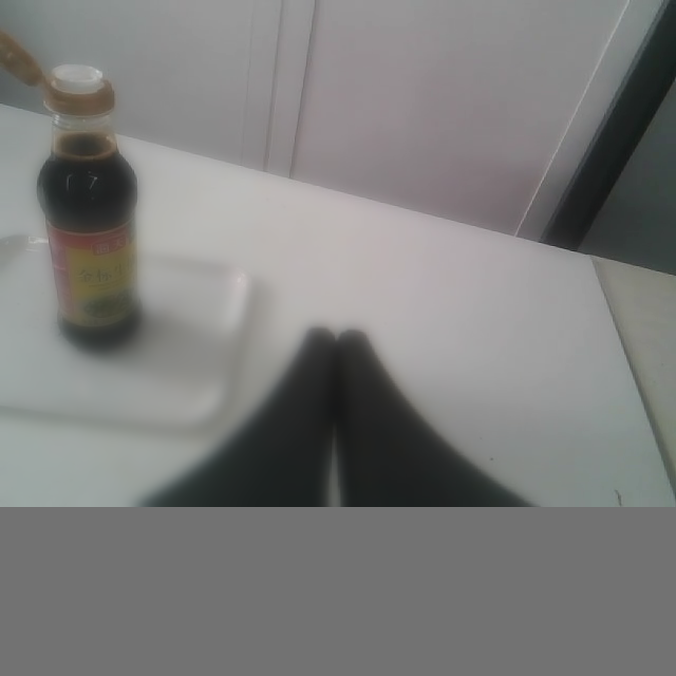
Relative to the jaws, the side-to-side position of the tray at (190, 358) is 12.5 cm left.
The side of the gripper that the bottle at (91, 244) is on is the left.
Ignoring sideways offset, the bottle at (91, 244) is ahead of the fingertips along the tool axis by 25.4 cm.
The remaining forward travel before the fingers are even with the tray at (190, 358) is 29.4 cm.
